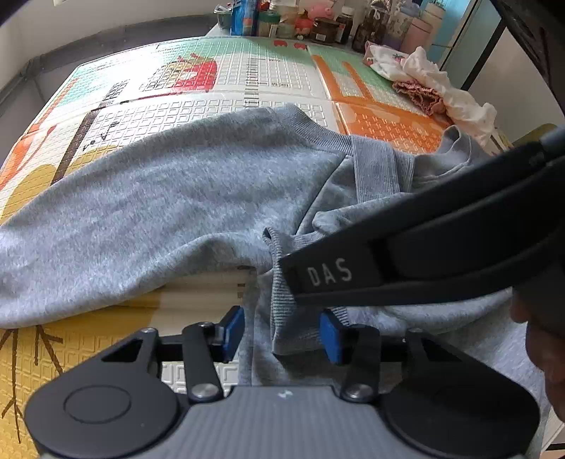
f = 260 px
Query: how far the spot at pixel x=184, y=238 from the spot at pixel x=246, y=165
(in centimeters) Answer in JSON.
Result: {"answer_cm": 9.3}
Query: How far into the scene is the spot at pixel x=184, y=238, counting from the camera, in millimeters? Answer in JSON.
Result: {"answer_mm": 207}
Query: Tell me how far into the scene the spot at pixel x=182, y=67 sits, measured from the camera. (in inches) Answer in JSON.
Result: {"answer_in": 14.8}
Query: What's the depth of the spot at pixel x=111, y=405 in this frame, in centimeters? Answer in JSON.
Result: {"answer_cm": 4.5}
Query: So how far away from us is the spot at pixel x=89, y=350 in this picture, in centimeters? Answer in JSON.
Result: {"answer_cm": 15.9}
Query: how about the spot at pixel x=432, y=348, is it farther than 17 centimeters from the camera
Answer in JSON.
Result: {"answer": false}
